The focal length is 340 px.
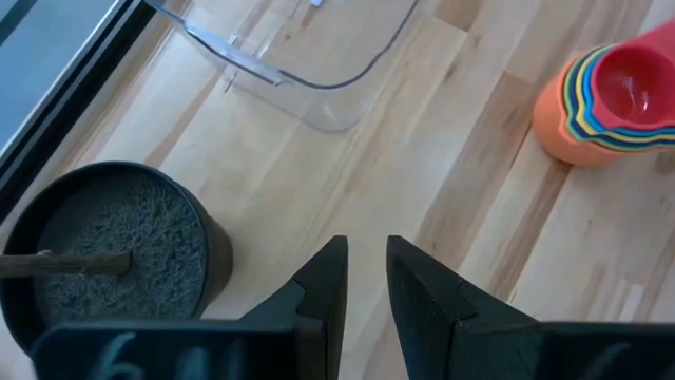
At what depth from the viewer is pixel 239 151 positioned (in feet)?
0.994

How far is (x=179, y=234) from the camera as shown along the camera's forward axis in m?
0.207

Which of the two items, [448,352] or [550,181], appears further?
[550,181]

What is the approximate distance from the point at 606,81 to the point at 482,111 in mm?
88

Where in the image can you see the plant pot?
(105,248)

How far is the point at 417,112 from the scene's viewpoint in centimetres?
30.2

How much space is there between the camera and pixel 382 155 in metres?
0.297

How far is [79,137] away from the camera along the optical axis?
0.312 m

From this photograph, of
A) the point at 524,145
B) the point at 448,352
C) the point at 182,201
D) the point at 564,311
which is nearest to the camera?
the point at 448,352

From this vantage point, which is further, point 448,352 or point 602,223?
point 602,223

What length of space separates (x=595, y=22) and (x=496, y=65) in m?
0.102

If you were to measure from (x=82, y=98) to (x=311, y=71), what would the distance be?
8.35 inches

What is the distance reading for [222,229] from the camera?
0.276m

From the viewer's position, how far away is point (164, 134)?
0.309m

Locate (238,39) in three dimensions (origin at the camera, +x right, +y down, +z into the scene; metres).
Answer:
(-0.096, -0.146, 0.324)

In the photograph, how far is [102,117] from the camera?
1.032 feet

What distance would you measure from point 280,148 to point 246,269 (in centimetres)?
10.8

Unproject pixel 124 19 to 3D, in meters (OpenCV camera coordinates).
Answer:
(-0.203, -0.163, 0.319)
